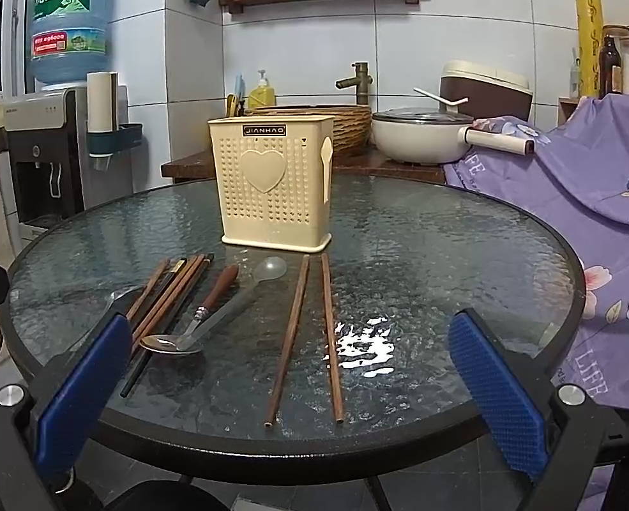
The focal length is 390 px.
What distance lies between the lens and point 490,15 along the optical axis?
3.616 feet

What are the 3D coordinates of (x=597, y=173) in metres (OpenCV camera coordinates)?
(0.665, -0.161, 0.729)

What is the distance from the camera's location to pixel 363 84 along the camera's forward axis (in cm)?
122.6

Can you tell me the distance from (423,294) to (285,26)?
1.280m

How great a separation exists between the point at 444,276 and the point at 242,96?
123.8 cm

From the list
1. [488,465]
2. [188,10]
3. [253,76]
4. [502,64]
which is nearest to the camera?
[488,465]

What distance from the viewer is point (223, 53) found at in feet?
4.429

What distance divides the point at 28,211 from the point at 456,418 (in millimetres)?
1307

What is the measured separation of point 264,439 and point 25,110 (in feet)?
3.782

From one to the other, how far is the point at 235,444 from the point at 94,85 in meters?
1.013

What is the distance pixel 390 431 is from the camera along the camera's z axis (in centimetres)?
21.3

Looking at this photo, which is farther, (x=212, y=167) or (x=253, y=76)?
(x=253, y=76)

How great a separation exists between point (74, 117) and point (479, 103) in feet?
3.789

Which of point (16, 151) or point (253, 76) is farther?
point (253, 76)

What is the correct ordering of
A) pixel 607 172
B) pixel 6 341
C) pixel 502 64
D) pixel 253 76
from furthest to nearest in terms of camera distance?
pixel 253 76 > pixel 502 64 > pixel 607 172 > pixel 6 341

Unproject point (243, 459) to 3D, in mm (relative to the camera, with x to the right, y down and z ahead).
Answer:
(-37, 115, 196)

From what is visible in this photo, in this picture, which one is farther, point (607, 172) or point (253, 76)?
point (253, 76)

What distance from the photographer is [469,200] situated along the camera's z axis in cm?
68.4

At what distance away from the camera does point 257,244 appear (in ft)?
1.592

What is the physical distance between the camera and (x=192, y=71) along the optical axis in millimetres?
1172

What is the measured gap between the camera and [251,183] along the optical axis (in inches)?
17.89

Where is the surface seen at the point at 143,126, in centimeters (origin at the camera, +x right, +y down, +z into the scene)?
(-54.4, -39.8, 111.5)

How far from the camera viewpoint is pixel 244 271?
16.65 inches
